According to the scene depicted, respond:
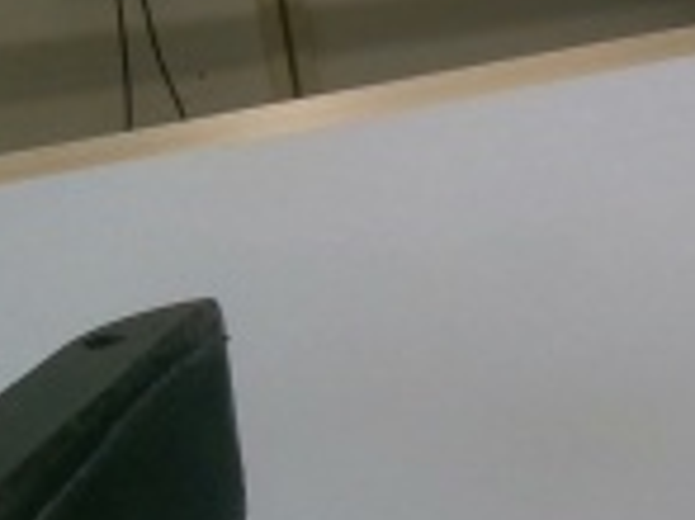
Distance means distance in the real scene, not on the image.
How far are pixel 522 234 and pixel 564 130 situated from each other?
9.2 cm

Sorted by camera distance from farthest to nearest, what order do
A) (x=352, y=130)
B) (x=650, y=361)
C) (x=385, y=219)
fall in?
(x=352, y=130)
(x=385, y=219)
(x=650, y=361)

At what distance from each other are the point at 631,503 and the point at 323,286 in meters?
0.136

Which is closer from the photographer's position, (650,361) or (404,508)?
(404,508)

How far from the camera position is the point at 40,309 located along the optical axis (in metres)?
0.340

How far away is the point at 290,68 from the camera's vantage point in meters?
1.574

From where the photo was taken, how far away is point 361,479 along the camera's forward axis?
248 millimetres

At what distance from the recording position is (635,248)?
32.5 centimetres

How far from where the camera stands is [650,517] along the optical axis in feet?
0.718

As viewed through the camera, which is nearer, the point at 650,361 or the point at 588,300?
the point at 650,361

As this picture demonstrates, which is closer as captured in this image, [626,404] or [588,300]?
[626,404]

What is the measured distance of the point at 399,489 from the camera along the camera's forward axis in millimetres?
242

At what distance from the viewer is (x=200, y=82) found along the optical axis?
5.014ft

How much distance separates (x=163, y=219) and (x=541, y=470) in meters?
0.192

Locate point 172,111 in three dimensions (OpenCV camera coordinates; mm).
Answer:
(-228, -205, 1527)

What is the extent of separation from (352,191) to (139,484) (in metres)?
0.310

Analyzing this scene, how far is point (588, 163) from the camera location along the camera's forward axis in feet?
1.271

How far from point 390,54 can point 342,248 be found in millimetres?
1314

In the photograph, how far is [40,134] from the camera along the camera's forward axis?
4.880 ft

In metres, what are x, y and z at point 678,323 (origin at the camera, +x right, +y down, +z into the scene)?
(0.094, 0.018, 0.283)

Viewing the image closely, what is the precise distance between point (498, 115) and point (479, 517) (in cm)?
24.3

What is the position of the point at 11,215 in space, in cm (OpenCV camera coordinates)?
(-11.3, -1.5, 40.1)

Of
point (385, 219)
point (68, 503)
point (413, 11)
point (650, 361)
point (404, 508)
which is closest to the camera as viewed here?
point (68, 503)
